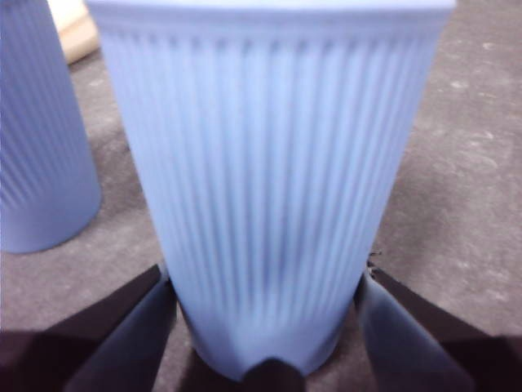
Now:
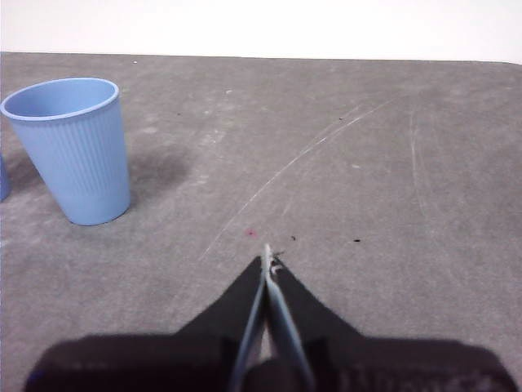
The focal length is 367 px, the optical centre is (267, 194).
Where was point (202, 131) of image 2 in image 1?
[459, 131]
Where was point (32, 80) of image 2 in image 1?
out of view
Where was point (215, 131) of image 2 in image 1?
[488, 134]
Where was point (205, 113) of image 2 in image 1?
[456, 86]
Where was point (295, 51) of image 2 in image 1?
out of view
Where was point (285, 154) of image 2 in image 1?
out of view
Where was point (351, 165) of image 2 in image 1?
out of view
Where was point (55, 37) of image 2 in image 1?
out of view
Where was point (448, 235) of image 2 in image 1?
out of view
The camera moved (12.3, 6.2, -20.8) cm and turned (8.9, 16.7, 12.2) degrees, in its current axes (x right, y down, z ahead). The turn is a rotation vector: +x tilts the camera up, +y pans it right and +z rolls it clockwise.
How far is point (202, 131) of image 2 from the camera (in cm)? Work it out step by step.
In image 1: (459, 131)
Lens distortion: small
Corrected for the turn = (459, 131) rotated by (-8.9, -16.7, -12.2) degrees = (327, 168)
Disparity in x = 327 - 202 = 125 px
Pixels from centre = 327 - 267 = 60 px
Depth = (focal length * move right - pixels from centre * move ahead) / disparity = (367 * 12.3 - 60 * (-20.8)) / 125 = (4514.1 - (-1248)) / 125 = 5762.1 / 125 = 46.1 cm
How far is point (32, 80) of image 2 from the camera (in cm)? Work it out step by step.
In image 1: out of view, so can't triangulate
Estimated depth ≈ 61.4 cm
